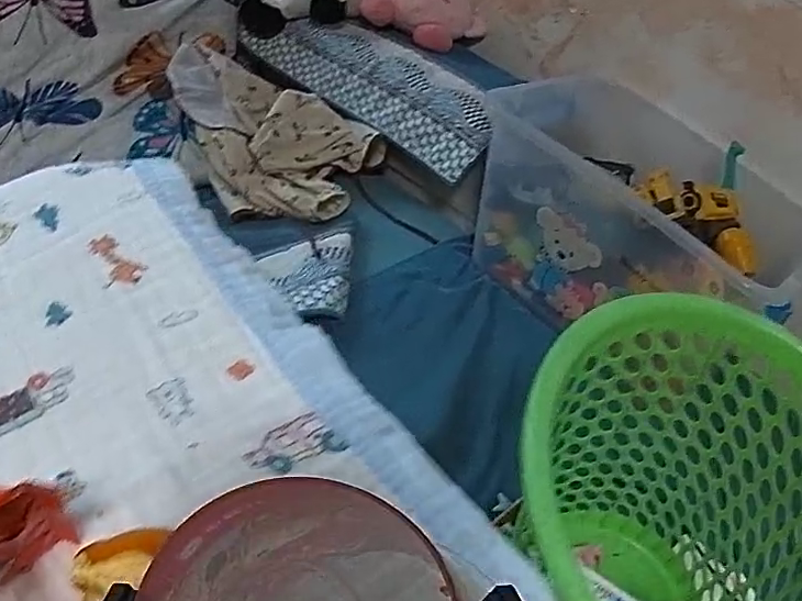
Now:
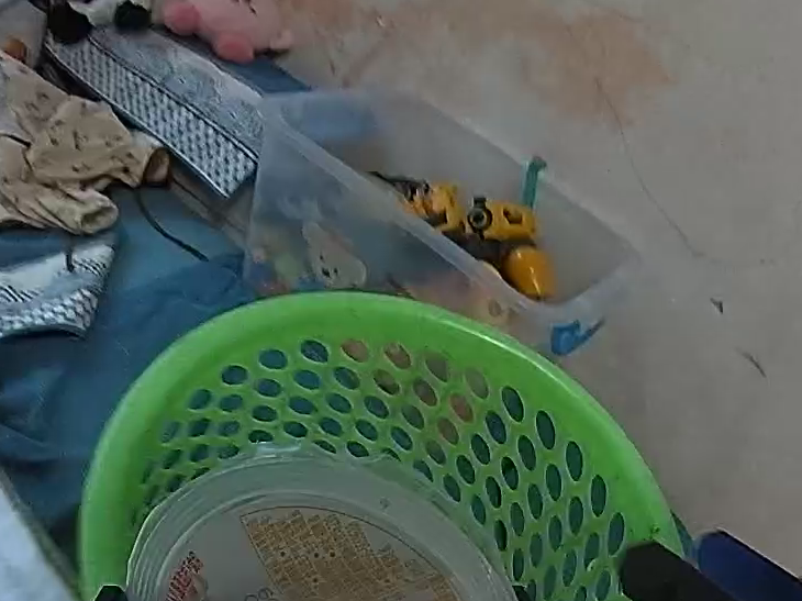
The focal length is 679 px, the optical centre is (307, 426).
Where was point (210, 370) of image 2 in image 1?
[580, 362]
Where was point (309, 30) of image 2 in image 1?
[500, 18]
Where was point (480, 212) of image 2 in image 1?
[690, 195]
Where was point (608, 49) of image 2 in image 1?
[788, 38]
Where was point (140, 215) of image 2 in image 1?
[364, 201]
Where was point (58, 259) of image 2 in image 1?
[303, 247]
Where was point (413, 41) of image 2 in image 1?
[606, 28]
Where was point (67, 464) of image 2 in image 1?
hidden
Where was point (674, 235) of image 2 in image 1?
out of view
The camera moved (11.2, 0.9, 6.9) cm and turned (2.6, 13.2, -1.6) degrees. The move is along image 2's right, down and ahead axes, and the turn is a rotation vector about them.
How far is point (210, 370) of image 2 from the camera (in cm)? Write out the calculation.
In image 1: (580, 362)
Lens distortion: too large to triangulate
Depth by eye: about 30.7 cm
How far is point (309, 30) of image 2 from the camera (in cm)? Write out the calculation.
In image 1: (500, 18)
Lens distortion: too large to triangulate
Depth by eye: about 97.3 cm
